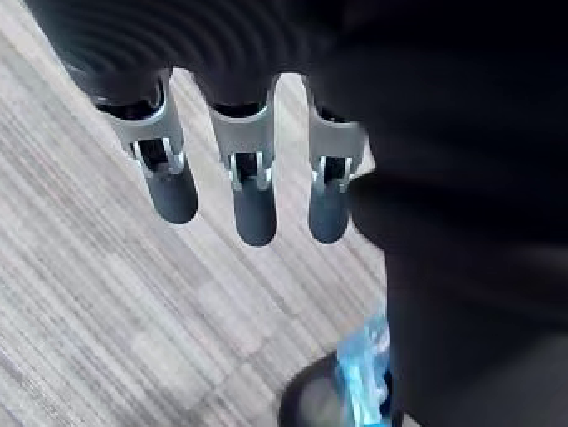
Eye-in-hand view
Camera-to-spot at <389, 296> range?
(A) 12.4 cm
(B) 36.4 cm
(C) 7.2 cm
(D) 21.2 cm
(C)

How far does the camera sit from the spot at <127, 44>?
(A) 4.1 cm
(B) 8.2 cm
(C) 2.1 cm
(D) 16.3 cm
(B)

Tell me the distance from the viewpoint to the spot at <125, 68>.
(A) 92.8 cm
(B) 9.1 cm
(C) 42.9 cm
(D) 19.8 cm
(B)

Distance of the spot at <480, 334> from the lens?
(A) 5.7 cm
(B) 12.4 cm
(A)

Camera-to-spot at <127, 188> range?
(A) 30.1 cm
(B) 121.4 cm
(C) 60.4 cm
(C)

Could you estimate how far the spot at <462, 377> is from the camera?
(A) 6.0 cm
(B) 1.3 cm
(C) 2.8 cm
(A)

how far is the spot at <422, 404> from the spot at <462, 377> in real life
0.9 cm

